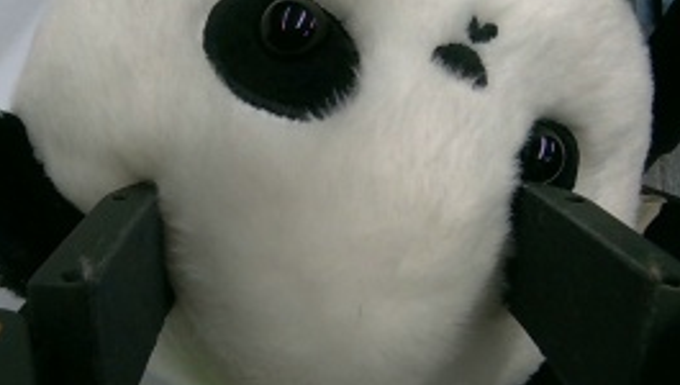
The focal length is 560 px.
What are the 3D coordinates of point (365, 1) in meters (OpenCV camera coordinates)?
(0.004, -0.030, 0.089)

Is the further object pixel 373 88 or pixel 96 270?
pixel 373 88

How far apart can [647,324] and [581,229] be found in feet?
0.049

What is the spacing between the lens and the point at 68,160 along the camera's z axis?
0.088 meters

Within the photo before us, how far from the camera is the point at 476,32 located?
8.5 cm

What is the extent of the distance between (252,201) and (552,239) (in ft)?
0.141

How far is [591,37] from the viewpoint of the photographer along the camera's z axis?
89 millimetres

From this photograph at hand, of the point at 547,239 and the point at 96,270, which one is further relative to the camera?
the point at 547,239

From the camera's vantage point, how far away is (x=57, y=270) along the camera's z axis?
0.063 m

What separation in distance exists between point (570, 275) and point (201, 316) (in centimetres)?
5.5

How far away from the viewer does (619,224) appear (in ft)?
0.258

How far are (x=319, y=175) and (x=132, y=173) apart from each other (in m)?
0.030

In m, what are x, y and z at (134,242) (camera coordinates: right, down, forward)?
(-0.028, 0.007, 0.074)

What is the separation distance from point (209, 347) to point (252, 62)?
4.6 centimetres

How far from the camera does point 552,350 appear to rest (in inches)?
3.26

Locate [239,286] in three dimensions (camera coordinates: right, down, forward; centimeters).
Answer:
(-1.5, 1.4, 8.4)

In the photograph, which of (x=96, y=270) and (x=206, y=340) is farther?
(x=206, y=340)

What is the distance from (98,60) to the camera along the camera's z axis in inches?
3.22

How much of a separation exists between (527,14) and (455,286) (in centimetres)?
4.1

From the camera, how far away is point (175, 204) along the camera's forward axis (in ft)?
0.278

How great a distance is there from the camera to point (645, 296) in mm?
66
